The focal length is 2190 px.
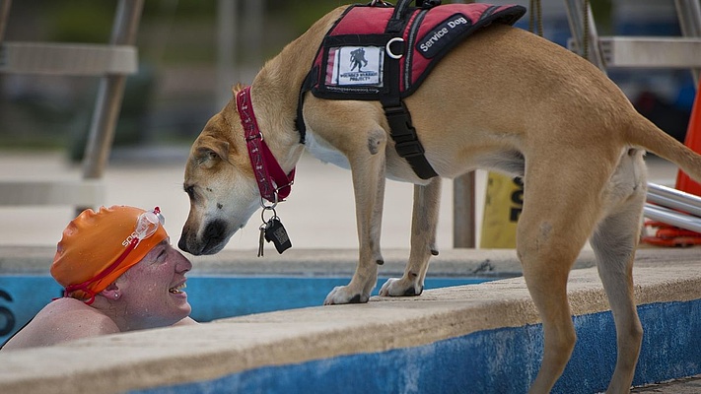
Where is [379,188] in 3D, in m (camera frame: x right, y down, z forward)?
(0.09, -0.03, 7.17)

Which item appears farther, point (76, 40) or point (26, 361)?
point (76, 40)

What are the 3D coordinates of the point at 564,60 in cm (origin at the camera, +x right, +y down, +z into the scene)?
(66, -42, 673)

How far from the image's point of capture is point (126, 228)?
7.44m

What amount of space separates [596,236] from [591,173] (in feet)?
2.27

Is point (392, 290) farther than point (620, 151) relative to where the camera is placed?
Yes

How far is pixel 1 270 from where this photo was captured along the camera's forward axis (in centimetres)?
1159

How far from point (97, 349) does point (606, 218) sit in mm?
2400

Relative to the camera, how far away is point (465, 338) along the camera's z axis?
641 cm

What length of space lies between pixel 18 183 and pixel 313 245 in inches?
214

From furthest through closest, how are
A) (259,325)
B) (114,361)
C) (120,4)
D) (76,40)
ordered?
(76,40) → (120,4) → (259,325) → (114,361)

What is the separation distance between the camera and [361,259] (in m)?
7.17

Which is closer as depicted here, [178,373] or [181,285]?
[178,373]

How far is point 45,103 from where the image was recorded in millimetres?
77030

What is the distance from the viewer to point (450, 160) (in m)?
7.08

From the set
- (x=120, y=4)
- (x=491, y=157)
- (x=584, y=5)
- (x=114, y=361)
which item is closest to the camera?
(x=114, y=361)

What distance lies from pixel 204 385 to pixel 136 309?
9.66 ft

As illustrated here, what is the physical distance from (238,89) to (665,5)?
1444 inches

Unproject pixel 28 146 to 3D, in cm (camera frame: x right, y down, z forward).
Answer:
(-936, -147, 6354)

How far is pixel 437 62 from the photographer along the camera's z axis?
6965 millimetres

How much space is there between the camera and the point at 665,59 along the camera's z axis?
11837 mm

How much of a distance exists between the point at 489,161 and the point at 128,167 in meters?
37.7

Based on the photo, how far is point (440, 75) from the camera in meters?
6.96
